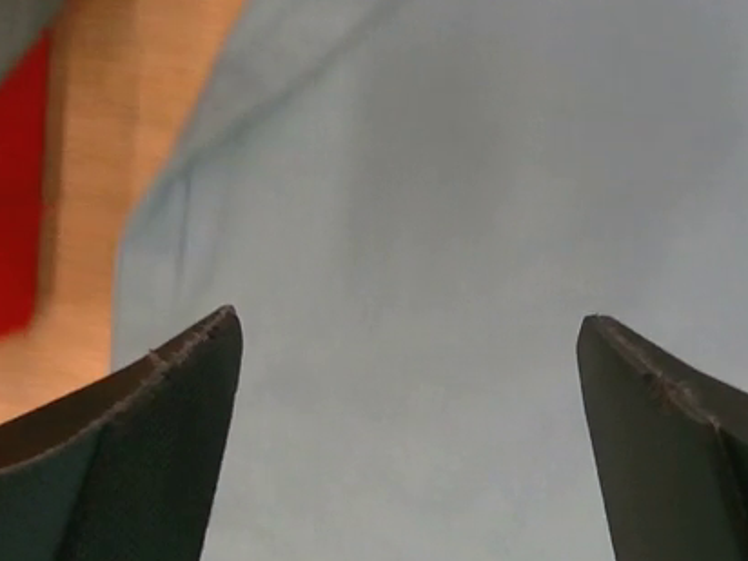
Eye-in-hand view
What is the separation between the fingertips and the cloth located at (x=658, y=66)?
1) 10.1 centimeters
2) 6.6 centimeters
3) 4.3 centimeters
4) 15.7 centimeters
4) 15.7 centimeters
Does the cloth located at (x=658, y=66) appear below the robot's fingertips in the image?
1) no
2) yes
1) no
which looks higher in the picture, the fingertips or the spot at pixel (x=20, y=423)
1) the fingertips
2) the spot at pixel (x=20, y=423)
1) the fingertips
